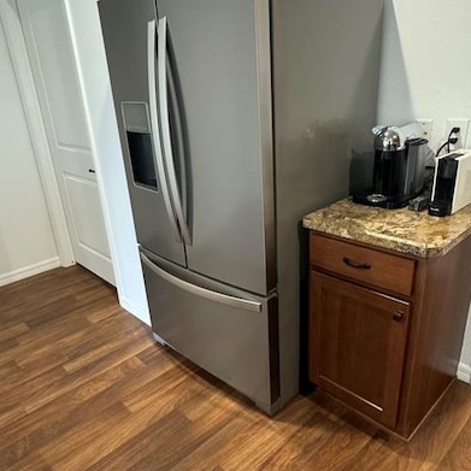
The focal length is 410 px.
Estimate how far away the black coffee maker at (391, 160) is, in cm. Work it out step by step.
Edges: (391, 126), (391, 208)
Actual size ≈ 31.7 cm
Apparent size = 208 − 126 = 82 px
Depth = focal length × actual size / apparent size = 410 × 31.7 / 82 = 158.5 cm
